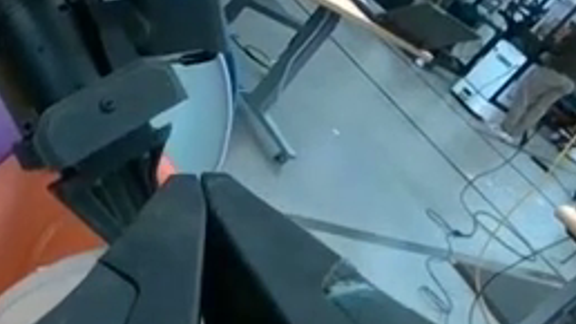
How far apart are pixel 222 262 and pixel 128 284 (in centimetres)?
1.8

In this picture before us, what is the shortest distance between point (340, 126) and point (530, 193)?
149.3cm

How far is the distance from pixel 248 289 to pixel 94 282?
1.7 centimetres

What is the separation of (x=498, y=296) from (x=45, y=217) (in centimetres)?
329.2

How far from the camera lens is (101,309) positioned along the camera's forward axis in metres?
0.065

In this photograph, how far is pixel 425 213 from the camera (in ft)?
12.959

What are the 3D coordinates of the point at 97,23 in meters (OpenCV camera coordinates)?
(-0.085, -0.061, 0.311)

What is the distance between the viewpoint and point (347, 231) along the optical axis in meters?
3.148

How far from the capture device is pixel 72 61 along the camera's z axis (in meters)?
0.303

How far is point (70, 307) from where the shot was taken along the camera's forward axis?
6.3 centimetres

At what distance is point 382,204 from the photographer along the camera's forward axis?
144.40 inches

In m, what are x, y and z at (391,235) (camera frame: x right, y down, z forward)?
(0.430, 0.313, 3.445)

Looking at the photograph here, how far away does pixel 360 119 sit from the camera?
4.549 meters

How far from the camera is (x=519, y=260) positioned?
410.7cm

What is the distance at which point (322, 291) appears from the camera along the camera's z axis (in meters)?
0.072

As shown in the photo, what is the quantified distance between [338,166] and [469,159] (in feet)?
5.383

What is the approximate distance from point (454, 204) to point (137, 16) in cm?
418.8

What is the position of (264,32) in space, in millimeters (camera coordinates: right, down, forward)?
(-139, -715, 4013)
